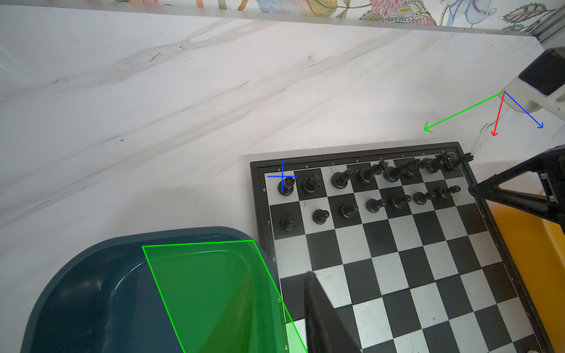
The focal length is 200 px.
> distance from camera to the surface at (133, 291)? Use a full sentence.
From the viewpoint of this photo, the surface at (133, 291) is 7.6 in away.
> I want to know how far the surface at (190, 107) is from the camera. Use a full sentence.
The estimated depth of the surface at (190, 107) from the camera is 10.7 in.
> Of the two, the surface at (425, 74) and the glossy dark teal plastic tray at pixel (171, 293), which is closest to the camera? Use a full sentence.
Comparing how far the surface at (425, 74) and the glossy dark teal plastic tray at pixel (171, 293) are from the camera, the nearer is the glossy dark teal plastic tray at pixel (171, 293).
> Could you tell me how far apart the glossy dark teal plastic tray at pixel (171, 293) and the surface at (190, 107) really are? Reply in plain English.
Straight-line distance, the glossy dark teal plastic tray at pixel (171, 293) to the surface at (190, 107): 8.2 in.
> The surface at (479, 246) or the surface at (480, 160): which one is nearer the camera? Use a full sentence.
Of the surface at (479, 246) and the surface at (480, 160), the lower depth value goes to the surface at (479, 246).
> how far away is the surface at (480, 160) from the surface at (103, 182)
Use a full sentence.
From the surface at (103, 182) to the surface at (480, 160) it is 21.3 in.
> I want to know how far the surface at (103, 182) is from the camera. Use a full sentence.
Looking through the camera, the surface at (103, 182) is about 8.8 in away.
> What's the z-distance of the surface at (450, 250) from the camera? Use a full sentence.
From the lens, the surface at (450, 250) is about 9.6 in away.
